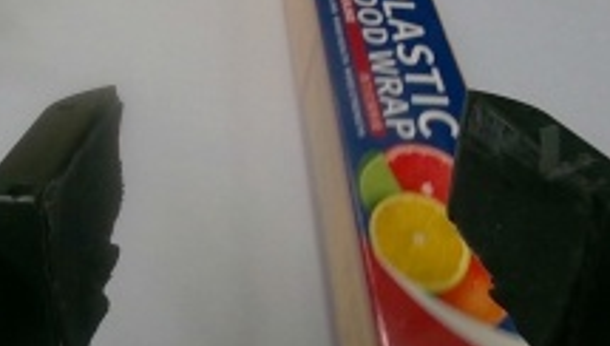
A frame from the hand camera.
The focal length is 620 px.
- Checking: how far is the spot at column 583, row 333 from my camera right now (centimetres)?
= 8.0
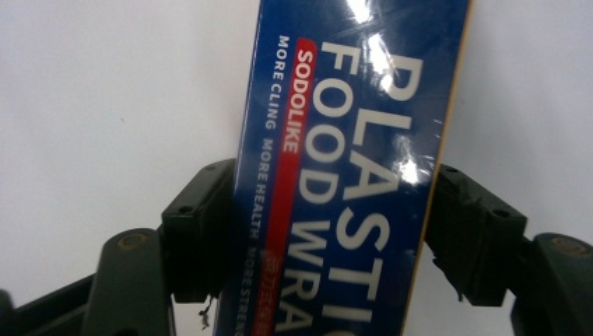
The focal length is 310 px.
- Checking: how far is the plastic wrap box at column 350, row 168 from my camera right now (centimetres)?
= 6.9
